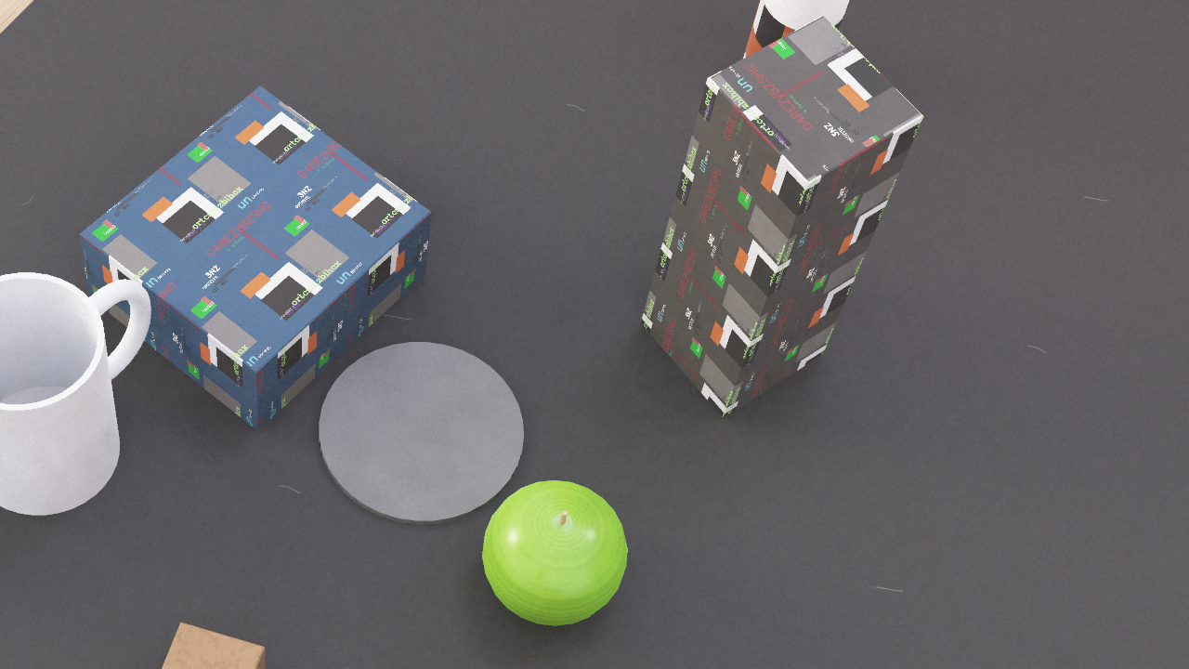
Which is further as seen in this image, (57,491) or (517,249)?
(517,249)

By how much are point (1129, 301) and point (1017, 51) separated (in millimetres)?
183

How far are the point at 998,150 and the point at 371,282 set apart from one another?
0.392 m

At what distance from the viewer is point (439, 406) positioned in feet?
3.476

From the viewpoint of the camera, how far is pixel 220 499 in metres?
1.021

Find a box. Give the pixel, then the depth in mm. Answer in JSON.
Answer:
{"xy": [775, 211], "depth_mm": 938}

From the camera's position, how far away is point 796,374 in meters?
1.102

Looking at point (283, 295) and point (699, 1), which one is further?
point (699, 1)

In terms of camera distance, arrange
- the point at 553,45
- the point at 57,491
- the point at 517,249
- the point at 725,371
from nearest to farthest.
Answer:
the point at 57,491
the point at 725,371
the point at 517,249
the point at 553,45

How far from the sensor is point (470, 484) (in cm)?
103.8

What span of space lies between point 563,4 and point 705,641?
0.411m

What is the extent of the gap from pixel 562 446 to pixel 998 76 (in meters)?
0.376

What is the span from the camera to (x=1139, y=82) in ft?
4.083

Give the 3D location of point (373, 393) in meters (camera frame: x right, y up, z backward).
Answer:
(-0.114, -0.030, -1.059)

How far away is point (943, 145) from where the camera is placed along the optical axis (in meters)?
1.199

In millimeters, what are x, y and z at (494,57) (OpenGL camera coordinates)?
(-58, 161, -1191)

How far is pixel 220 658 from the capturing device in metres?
0.942

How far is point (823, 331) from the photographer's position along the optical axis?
1.080 meters
